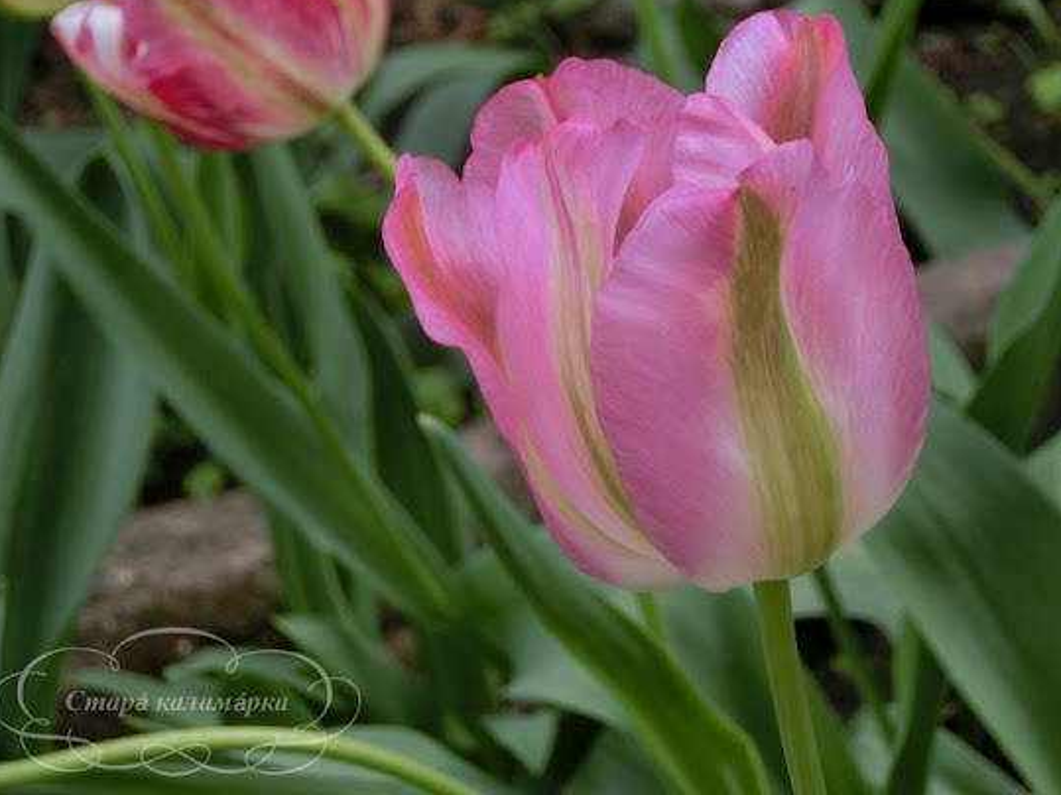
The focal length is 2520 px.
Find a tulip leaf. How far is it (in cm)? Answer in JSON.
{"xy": [58, 457], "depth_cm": 51.2}
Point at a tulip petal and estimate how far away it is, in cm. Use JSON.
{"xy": [558, 339], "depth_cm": 28.6}
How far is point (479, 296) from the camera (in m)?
0.30
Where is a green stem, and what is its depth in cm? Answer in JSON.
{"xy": [136, 172], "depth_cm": 47.3}
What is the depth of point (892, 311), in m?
0.28
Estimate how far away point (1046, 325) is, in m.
0.41
